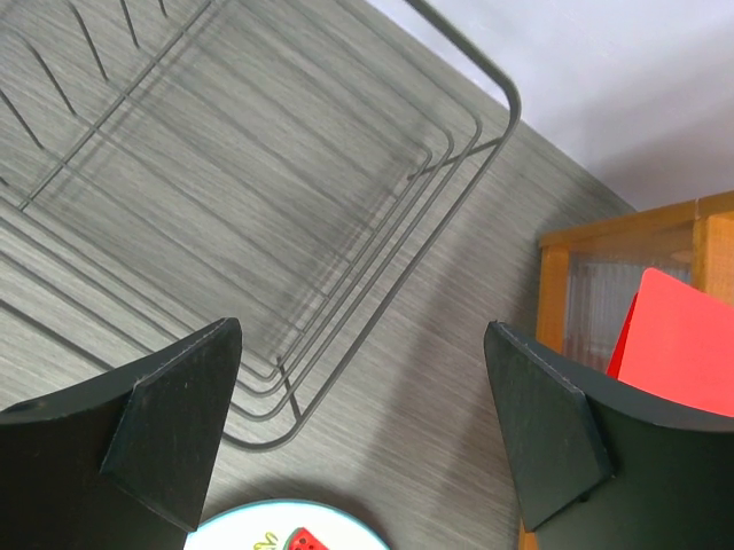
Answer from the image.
In the image, does the dish rack seen at [243, 159] appear up or down from the fruit plate seen at [268, 524]? Up.
Is my hand over to the left of the dish rack seen at [243, 159]? Write 1 for yes and 0 for no. 0
is the robot hand on the right or left of the fruit plate seen at [268, 524] in this shot? Right.
